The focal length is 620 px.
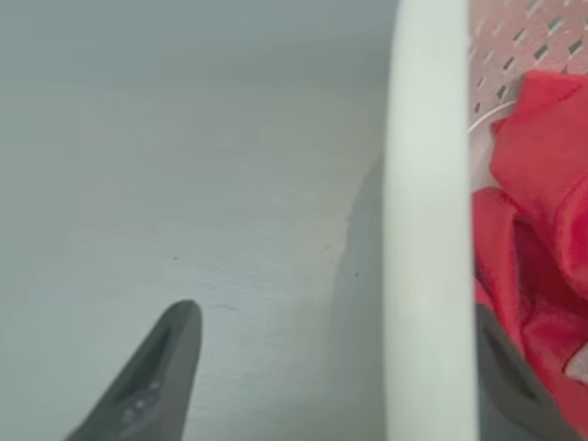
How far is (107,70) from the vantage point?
0.261m

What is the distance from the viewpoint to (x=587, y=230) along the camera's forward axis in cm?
16.1

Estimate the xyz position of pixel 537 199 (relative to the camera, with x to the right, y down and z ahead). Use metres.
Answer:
(0.066, -0.006, 0.164)

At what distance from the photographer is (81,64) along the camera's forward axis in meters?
0.263

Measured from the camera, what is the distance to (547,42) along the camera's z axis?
18.7 centimetres

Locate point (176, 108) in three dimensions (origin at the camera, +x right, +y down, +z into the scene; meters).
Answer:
(-0.045, -0.044, 0.251)

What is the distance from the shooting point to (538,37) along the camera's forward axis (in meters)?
0.185

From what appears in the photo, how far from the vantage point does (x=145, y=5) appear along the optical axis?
0.268 meters

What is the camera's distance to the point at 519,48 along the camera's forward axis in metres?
0.184

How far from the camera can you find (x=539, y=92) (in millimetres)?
187

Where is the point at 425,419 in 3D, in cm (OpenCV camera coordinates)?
(1.4, 2.1, 6.4)

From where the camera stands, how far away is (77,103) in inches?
10.16
